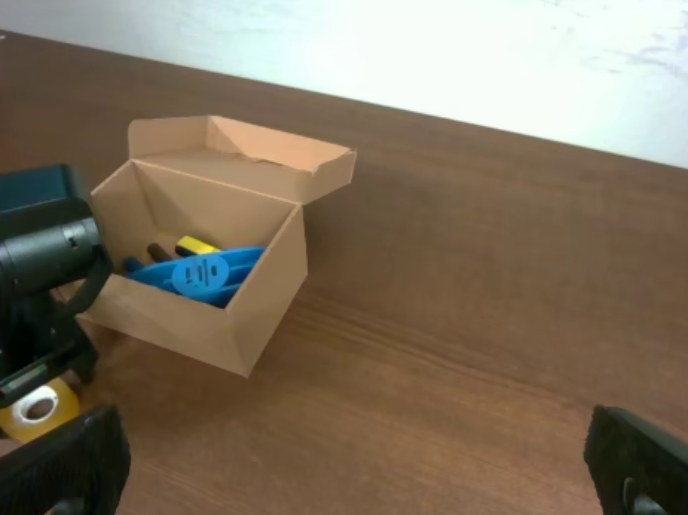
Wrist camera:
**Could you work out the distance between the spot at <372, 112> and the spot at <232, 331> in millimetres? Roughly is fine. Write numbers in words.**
four hundred seventy-one millimetres

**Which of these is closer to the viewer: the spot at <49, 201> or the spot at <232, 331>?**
the spot at <49, 201>

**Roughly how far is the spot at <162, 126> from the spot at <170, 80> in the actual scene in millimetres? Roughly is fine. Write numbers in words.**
three hundred twenty millimetres

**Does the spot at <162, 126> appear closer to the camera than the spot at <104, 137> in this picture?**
yep

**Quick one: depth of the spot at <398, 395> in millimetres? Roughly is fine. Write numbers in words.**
four hundred twenty-six millimetres

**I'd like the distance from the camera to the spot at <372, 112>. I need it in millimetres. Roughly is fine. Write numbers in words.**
seven hundred forty-three millimetres

